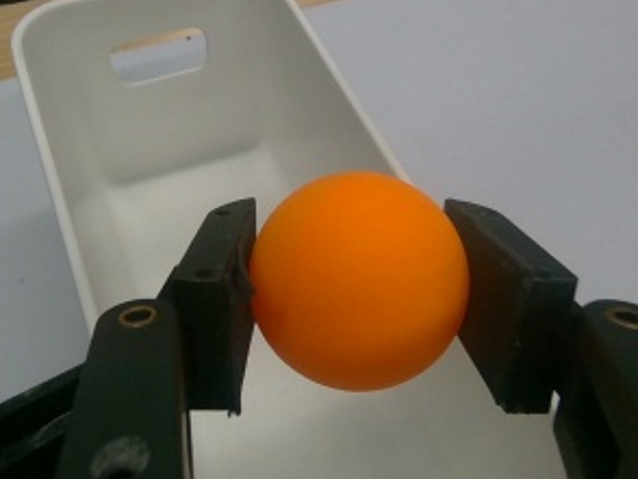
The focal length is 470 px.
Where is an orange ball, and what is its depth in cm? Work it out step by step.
Pixel: (356, 256)
Edge pixels: (252, 280), (467, 280)
Apparent size = 467 - 252 = 215 px
True size ≈ 4.1 cm
Distance from the camera = focal length * true size / apparent size = 470 * 4.1 / 215 = 9.0 cm
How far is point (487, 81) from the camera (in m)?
0.306
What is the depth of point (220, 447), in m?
0.194
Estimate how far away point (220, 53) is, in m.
0.212
